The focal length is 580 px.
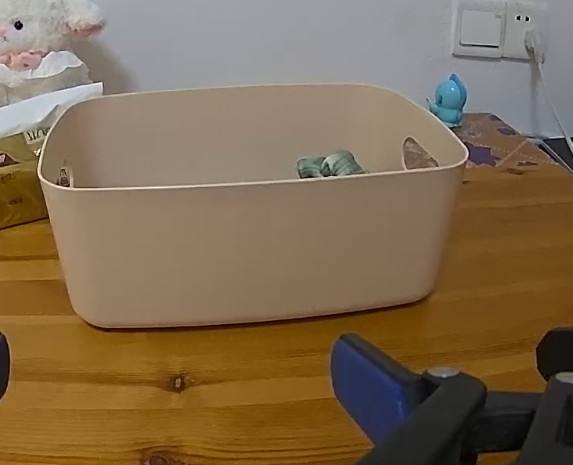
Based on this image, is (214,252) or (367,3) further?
(367,3)

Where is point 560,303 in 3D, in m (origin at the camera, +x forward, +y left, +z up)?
(0.439, -0.226, -0.059)

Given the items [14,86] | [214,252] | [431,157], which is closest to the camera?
[214,252]

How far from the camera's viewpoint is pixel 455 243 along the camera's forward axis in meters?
0.518

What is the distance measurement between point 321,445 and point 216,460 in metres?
0.060

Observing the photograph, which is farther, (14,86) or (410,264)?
(14,86)

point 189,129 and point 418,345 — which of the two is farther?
point 189,129

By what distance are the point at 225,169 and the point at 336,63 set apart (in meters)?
0.322

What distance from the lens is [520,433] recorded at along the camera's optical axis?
3.78 inches

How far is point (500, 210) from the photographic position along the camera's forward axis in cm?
57.6

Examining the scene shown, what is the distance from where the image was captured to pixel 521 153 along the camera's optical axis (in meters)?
0.714

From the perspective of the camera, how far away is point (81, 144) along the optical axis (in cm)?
47.6

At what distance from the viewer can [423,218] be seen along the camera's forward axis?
380mm

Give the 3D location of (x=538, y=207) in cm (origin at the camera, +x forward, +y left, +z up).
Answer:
(58.3, -27.2, 2.3)

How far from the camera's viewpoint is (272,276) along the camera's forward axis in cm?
37.7

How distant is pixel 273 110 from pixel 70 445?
1.118ft

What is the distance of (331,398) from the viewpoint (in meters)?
0.350

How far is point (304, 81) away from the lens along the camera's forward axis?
78.2cm

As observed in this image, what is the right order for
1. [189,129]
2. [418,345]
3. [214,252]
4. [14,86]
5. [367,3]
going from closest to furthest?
[214,252], [418,345], [189,129], [14,86], [367,3]

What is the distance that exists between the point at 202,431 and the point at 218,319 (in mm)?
90

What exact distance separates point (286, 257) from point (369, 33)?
50.2cm

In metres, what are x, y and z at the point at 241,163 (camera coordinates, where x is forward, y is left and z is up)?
(0.540, 0.041, 0.064)

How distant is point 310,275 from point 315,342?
0.159 ft
